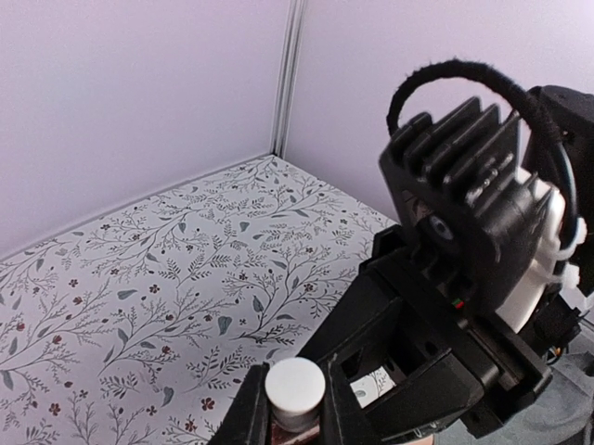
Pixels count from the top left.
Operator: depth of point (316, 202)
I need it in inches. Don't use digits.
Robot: twenty-eight inches
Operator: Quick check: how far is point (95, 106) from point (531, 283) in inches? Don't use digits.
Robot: twenty-five inches
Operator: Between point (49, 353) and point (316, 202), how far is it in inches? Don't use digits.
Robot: twenty-three inches
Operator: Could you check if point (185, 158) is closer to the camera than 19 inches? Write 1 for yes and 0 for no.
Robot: 0
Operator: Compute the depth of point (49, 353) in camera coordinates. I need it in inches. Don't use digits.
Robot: twelve inches
